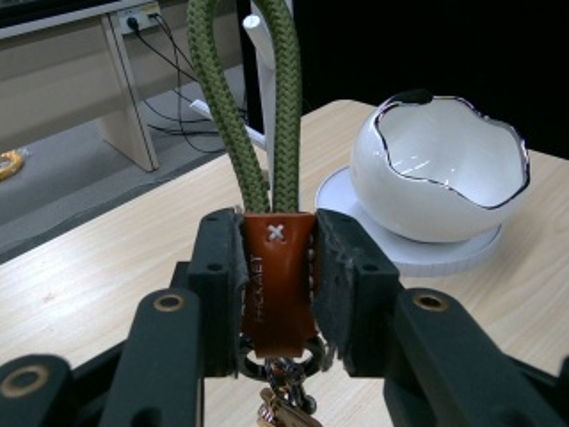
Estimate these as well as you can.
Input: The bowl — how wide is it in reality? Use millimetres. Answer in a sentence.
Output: That'd be about 120mm.
